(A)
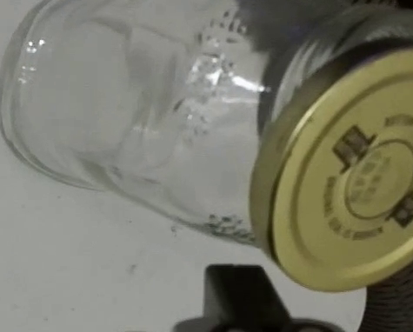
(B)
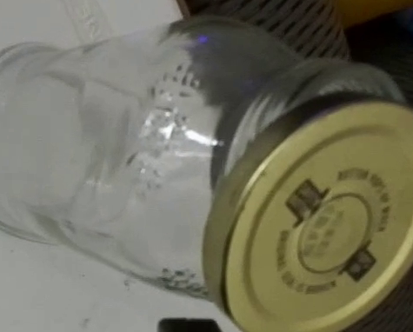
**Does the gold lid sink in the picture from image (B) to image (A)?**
No

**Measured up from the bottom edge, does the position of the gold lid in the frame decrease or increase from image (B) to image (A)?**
Increase

